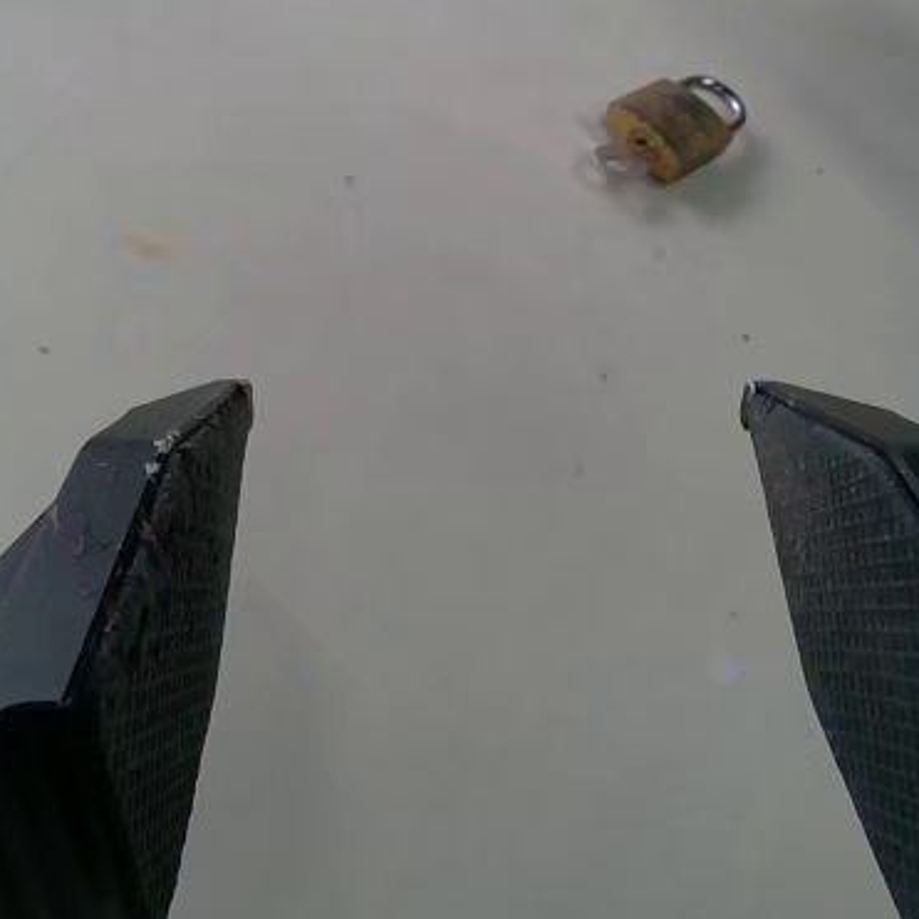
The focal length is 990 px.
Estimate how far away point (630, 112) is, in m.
0.224
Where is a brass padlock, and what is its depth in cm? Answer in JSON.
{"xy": [665, 130], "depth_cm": 22.5}
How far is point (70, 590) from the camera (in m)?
0.065
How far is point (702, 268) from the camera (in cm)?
21.4
